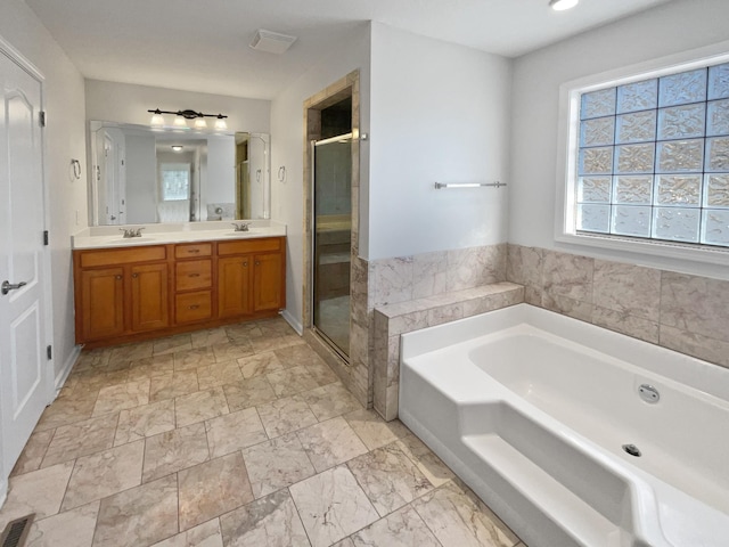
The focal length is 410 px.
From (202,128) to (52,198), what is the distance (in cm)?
194

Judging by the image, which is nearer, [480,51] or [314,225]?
[480,51]

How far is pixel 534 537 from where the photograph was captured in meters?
1.63

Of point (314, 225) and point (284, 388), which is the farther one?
point (314, 225)

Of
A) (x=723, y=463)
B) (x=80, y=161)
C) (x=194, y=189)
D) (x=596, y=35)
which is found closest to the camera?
(x=723, y=463)

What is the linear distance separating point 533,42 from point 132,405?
3621 mm

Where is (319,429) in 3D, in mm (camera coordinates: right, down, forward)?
(-268, 928, 2449)

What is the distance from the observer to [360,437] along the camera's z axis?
238 centimetres

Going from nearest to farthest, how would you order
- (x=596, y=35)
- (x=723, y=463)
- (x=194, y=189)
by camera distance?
(x=723, y=463) < (x=596, y=35) < (x=194, y=189)

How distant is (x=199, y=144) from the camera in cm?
434

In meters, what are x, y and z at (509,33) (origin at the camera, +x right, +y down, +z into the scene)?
(0.94, -1.55, 2.65)

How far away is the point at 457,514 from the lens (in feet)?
5.98

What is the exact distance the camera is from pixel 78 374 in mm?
3092

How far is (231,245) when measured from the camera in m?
4.05

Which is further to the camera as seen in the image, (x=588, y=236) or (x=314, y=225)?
(x=314, y=225)

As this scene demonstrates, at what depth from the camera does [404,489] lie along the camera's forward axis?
1.97 m

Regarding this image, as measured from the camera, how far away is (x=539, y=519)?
1.60 m

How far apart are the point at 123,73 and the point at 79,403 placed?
276cm

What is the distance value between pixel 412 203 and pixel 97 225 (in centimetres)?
312

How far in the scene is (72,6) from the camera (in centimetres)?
231

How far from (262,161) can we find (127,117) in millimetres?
1333

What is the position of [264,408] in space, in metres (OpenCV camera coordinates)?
(-0.65, 0.88, 2.67)

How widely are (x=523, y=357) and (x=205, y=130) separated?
378cm
